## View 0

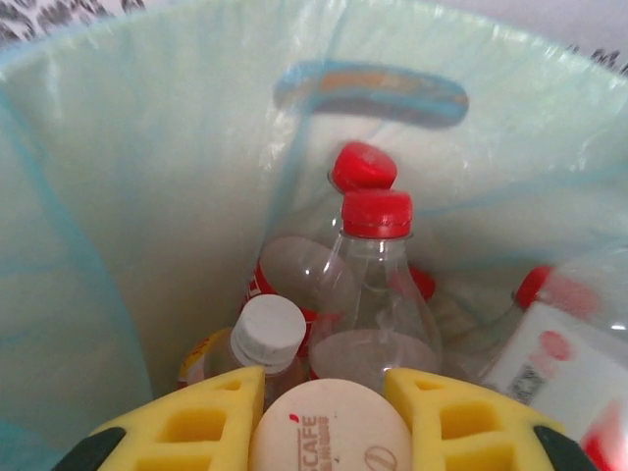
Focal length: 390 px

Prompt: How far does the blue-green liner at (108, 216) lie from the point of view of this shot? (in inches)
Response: The range from the camera to the blue-green liner at (108, 216) is 5 inches.

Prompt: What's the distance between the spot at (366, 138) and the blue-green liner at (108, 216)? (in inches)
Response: The Euclidean distance from the spot at (366, 138) to the blue-green liner at (108, 216) measures 5 inches.

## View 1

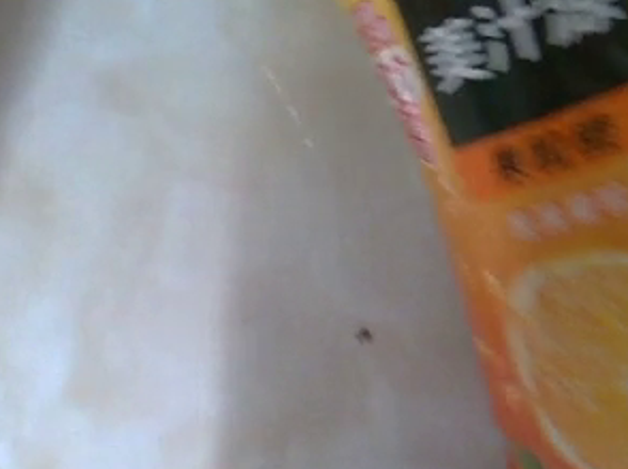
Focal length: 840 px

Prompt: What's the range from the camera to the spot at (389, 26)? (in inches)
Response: The camera is separated from the spot at (389, 26) by 5 inches.

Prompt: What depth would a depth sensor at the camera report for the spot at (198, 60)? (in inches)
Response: In camera coordinates, the spot at (198, 60) has a depth of 6 inches.

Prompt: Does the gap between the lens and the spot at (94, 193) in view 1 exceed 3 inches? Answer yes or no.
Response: yes

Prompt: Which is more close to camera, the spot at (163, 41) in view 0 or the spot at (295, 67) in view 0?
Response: Checking the spot at (163, 41) in view 0 against the spot at (295, 67) in view 0, the one with less depth is the spot at (163, 41) in view 0.

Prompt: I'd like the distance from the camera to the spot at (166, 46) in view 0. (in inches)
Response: Looking through the camera, the spot at (166, 46) in view 0 is about 5 inches away.

